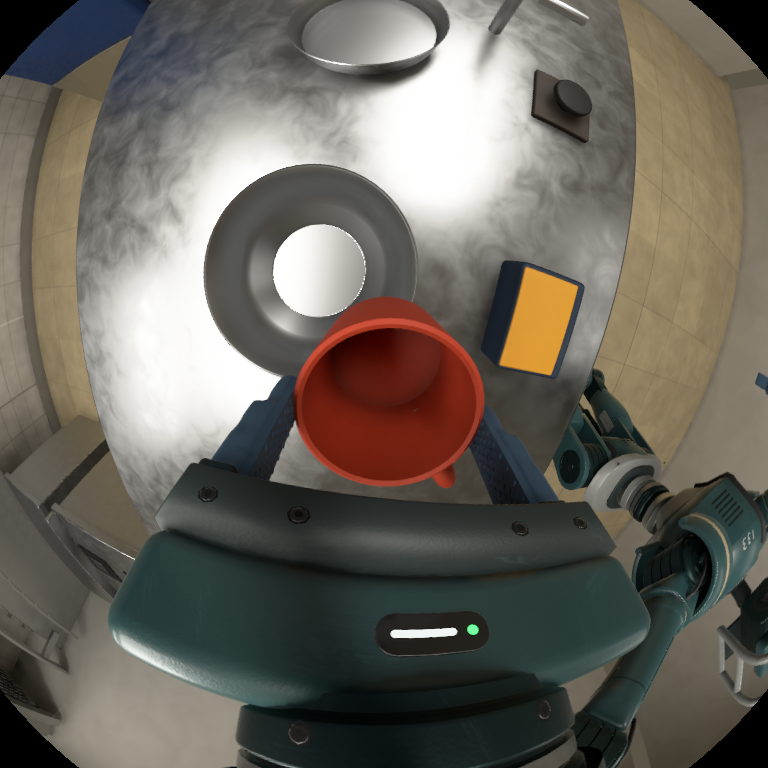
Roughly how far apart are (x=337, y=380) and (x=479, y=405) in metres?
0.113

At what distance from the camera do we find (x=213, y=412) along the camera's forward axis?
0.490 metres

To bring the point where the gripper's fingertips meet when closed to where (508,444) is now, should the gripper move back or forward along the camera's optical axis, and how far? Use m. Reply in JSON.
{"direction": "back", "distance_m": 0.036}

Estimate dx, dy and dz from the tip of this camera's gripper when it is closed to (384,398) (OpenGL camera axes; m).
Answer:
(-0.001, 0.001, -0.068)

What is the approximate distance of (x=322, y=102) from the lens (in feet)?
0.934

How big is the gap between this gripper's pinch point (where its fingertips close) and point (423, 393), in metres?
0.071

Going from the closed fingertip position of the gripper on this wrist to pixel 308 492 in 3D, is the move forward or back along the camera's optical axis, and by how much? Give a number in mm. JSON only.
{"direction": "back", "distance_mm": 91}

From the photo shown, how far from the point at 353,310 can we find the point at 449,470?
0.380 feet

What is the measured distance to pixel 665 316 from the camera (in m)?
1.301

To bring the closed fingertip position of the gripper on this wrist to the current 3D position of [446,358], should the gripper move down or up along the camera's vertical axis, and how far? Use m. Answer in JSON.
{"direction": "up", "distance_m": 0.029}

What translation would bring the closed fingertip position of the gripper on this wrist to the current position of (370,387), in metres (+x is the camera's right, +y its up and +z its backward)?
(-0.011, 0.010, -0.064)

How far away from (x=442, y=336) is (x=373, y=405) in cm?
11.4

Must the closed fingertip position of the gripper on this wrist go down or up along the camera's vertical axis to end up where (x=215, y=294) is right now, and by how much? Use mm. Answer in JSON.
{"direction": "up", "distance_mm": 125}

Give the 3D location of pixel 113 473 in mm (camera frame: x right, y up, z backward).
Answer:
(-1586, -525, -1160)

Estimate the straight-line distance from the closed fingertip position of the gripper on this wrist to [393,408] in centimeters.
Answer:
6.8

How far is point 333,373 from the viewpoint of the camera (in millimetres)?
210

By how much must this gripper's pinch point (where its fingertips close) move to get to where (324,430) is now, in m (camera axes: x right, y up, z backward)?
(-0.034, -0.014, -0.007)

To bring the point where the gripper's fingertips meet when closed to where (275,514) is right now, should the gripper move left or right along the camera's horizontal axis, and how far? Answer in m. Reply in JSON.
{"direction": "left", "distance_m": 0.024}

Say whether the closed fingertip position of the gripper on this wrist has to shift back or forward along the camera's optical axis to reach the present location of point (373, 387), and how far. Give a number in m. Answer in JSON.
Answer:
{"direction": "forward", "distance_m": 0.064}

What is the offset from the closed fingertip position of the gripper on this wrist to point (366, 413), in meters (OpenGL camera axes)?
(-0.014, -0.009, -0.058)
